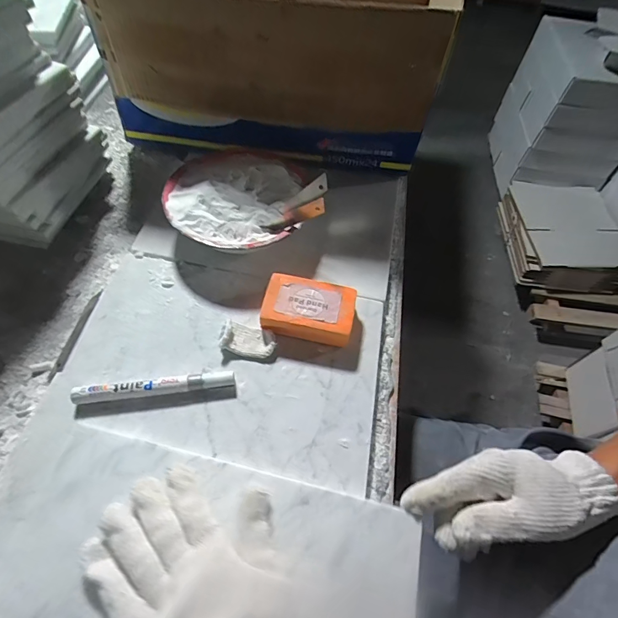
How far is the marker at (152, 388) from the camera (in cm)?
37.7
